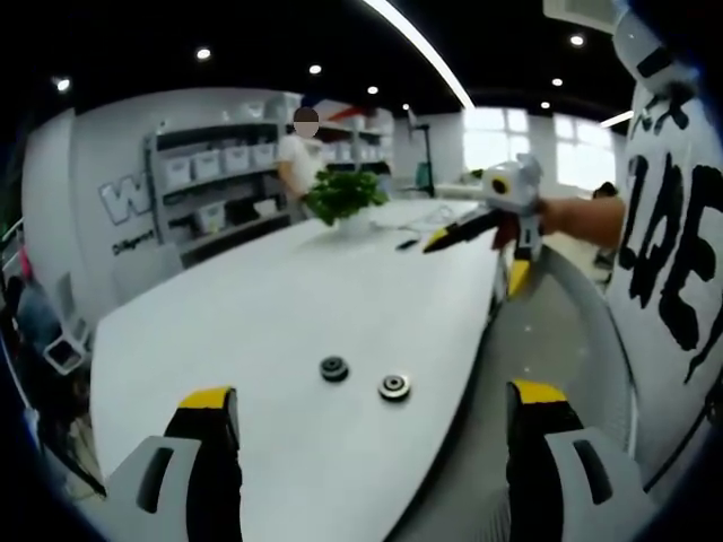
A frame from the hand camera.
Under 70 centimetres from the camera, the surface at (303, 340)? yes
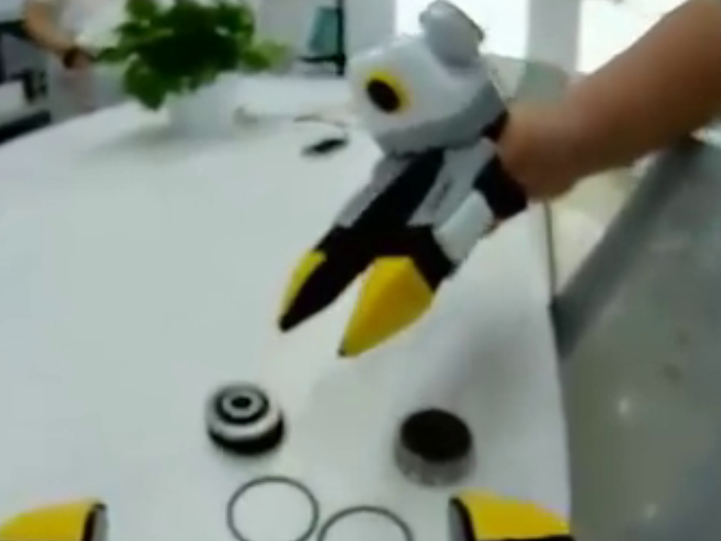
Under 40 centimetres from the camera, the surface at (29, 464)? yes
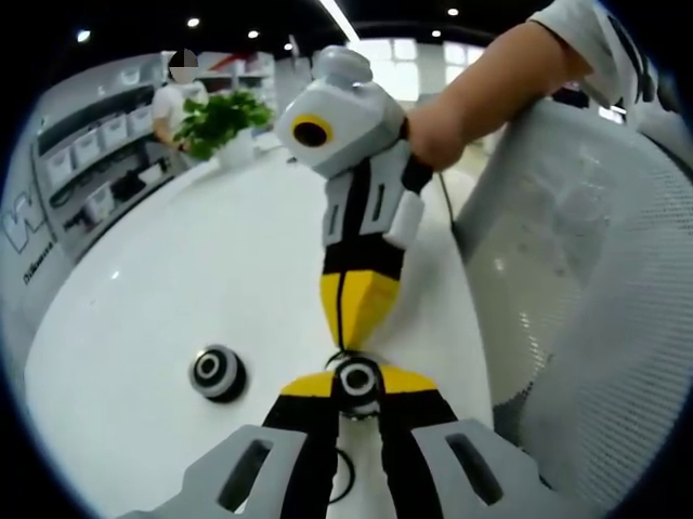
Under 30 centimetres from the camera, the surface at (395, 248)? yes
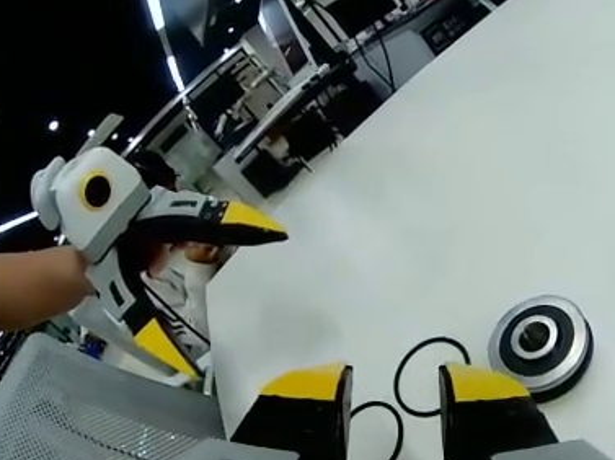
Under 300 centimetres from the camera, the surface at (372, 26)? yes
